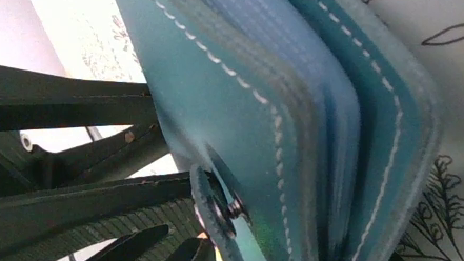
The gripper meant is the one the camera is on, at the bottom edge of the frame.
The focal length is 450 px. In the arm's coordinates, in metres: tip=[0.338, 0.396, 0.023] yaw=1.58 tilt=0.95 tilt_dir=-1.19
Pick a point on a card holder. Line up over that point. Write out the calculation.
Card holder: pixel (249, 122)
Spot straight below the gripper: (289, 258)
Gap right in the picture: about -0.001 m
Gap up in the picture: about 0.045 m
Picture right, in the arm's axes = (cos(yaw), sin(yaw)) = (cos(1.58), sin(1.58)) = (-0.009, 1.000)
Picture up, in the arm's axes = (-sin(yaw), cos(yaw)) = (-1.000, -0.009)
Move = gap right * picture right + gap up * picture up = -0.001 * (-0.009, 1.000) + 0.045 * (-1.000, -0.009) = (-0.045, -0.001) m
New position = tip + move = (0.338, 0.396) + (-0.045, -0.001) = (0.293, 0.395) m
Length of the move = sqrt((-0.045)^2 + (-0.001)^2) = 0.045 m
Lined up already (within 0.02 m)? 0.045 >= 0.02, so no
